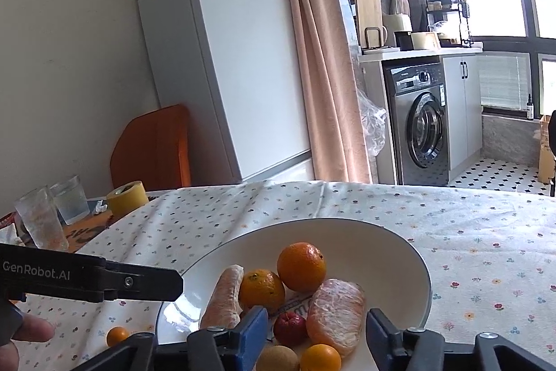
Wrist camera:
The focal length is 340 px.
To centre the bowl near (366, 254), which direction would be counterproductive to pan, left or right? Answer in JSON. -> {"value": "left"}
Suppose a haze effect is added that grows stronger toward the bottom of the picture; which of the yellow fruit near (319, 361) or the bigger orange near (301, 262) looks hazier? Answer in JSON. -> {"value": "the yellow fruit"}
